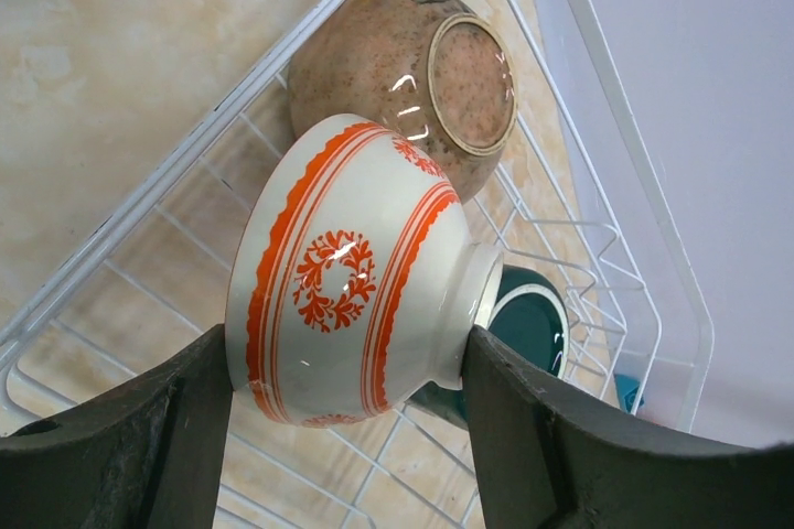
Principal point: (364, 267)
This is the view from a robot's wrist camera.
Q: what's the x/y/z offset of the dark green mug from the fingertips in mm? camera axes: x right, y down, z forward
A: (81, 7, 75)
